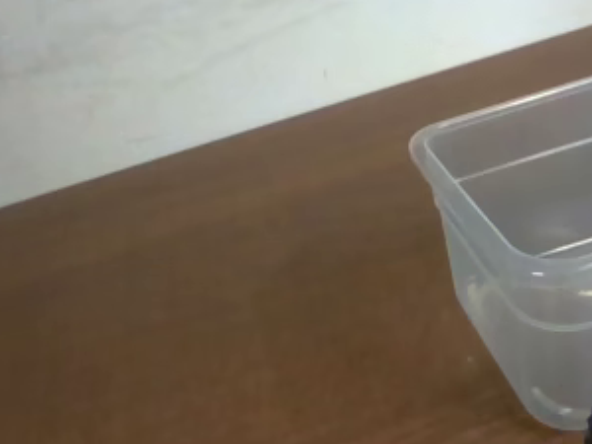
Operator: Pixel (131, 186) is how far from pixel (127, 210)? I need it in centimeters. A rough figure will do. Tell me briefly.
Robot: Between pixel (127, 210) and pixel (131, 186), the distance is 5 cm.
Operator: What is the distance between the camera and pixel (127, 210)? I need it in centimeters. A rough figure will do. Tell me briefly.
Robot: The camera sees pixel (127, 210) at a depth of 55 cm.
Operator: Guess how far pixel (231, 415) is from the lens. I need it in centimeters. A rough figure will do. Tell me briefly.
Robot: The depth of pixel (231, 415) is 33 cm.
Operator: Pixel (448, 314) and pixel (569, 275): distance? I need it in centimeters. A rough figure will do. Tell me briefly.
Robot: From pixel (448, 314) to pixel (569, 275) it is 14 cm.
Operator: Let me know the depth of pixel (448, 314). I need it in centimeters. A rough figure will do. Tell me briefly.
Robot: The z-distance from the camera to pixel (448, 314) is 35 cm.
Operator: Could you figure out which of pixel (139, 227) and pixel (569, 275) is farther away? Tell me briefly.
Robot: Of the pair pixel (139, 227) and pixel (569, 275), the one farther out is pixel (139, 227).
